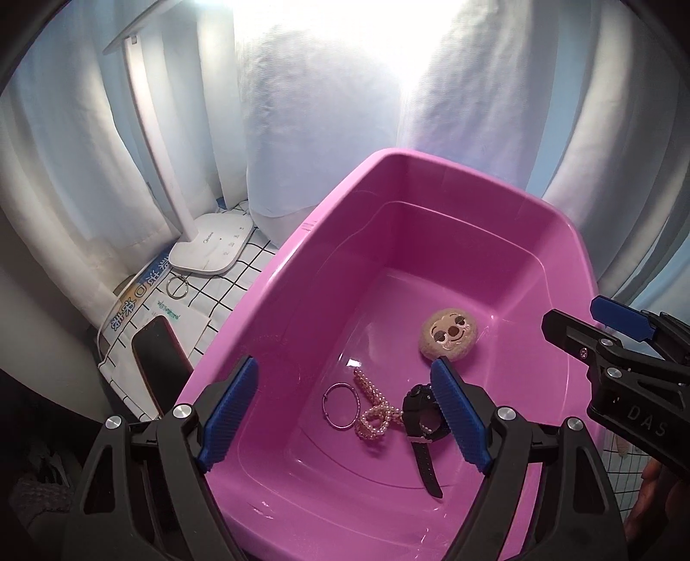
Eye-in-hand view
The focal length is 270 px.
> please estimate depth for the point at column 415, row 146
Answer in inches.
Somewhere near 10.5 in.
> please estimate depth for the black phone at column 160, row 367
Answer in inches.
Somewhere near 11.3 in.
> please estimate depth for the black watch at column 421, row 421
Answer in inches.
Somewhere near 9.4 in.
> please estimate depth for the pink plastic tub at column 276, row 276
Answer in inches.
Somewhere near 5.9 in.
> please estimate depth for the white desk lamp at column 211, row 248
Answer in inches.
Somewhere near 15.5 in.
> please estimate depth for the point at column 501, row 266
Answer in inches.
Somewhere near 11.7 in.
